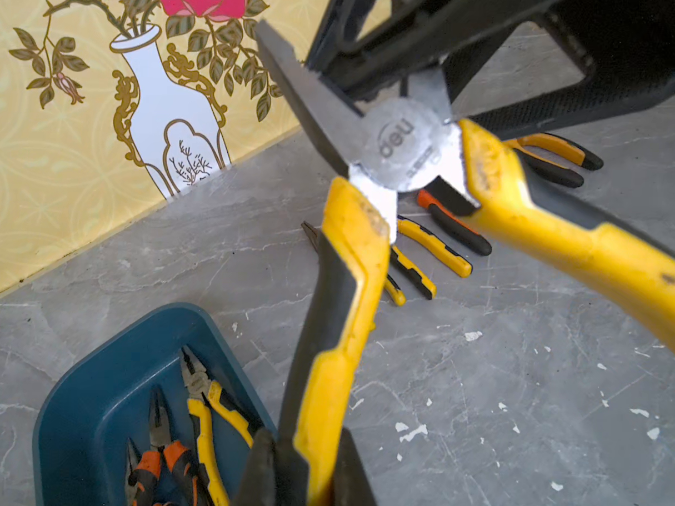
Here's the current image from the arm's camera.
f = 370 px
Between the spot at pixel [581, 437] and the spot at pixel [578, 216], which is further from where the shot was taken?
the spot at pixel [581, 437]
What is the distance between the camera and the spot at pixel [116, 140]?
roughly 482 mm
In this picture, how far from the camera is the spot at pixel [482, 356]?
roughly 345 mm
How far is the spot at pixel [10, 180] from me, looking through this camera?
roughly 431 mm
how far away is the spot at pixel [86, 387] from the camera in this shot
roughly 322 mm
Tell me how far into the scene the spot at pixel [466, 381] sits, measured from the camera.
roughly 333 mm
